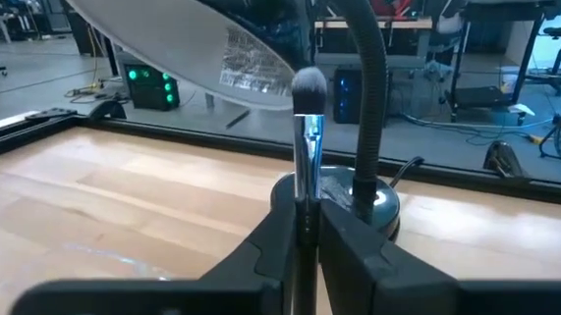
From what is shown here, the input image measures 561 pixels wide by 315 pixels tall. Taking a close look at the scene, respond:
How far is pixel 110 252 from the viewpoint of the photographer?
0.950 ft

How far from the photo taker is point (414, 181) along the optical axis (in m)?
0.383

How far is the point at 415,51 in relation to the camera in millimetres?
2692

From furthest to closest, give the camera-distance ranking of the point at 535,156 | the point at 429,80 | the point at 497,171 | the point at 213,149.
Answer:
1. the point at 429,80
2. the point at 535,156
3. the point at 213,149
4. the point at 497,171

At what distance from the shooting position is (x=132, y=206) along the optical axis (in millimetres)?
353

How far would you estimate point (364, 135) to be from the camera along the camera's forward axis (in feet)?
0.987

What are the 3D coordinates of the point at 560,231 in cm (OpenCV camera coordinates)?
(26.5, 7.0, 29.6)

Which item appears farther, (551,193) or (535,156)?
(535,156)

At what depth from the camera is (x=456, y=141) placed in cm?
257.5

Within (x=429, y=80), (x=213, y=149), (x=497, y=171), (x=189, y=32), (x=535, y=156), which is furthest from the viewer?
(x=429, y=80)

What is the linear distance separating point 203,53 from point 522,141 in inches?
120.39

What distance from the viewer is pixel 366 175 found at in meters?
0.315

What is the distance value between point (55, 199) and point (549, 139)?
10.508ft

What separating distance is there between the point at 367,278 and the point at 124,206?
351 mm

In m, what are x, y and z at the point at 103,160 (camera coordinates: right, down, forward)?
(-0.255, 0.004, 0.456)

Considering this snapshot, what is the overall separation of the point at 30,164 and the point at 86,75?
4.111 m

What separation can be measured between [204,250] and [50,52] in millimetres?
6007

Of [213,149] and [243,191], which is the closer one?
[243,191]

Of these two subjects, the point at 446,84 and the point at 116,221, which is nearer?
the point at 116,221

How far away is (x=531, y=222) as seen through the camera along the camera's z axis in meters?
0.308

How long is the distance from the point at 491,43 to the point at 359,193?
4542 millimetres

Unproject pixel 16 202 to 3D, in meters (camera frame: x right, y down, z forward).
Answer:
(-0.308, 0.053, 0.367)

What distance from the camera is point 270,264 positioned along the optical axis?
0.060 meters
